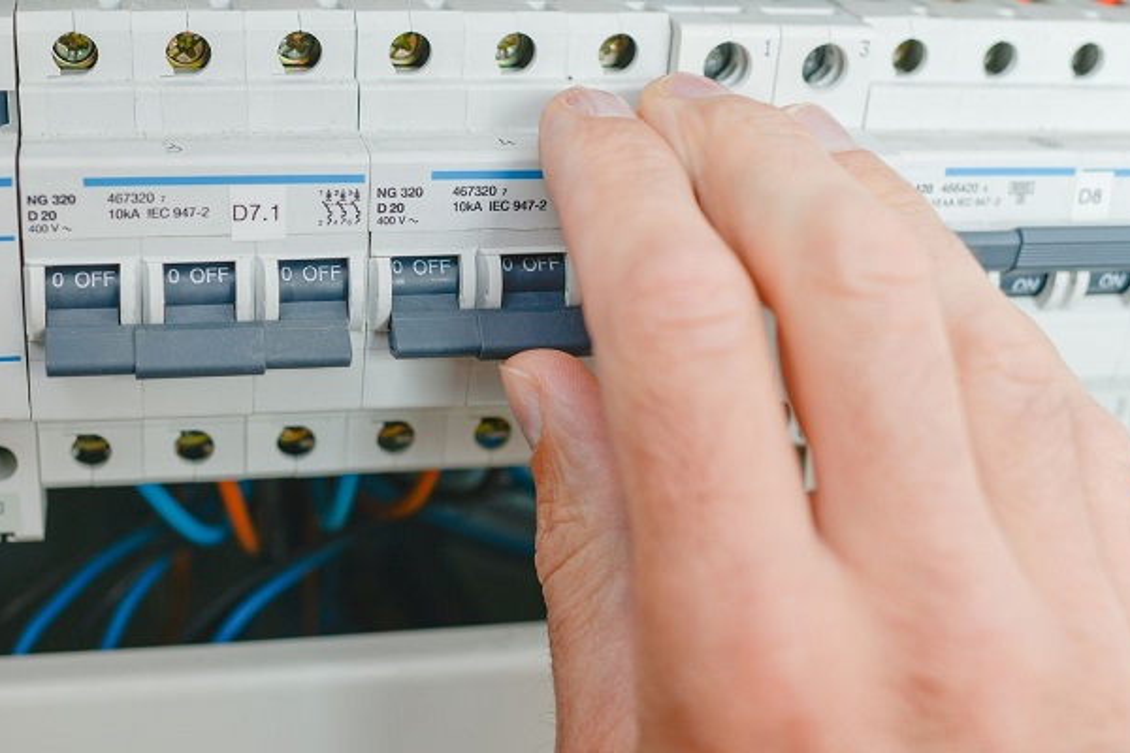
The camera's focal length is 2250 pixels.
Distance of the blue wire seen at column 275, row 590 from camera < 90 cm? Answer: yes
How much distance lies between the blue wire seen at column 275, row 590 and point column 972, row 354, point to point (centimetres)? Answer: 15.4 cm
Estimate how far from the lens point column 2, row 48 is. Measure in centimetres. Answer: 27.7 cm
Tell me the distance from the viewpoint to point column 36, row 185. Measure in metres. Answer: 0.271 m
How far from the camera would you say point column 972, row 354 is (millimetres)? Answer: 256 mm
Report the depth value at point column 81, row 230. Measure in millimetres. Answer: 274 mm
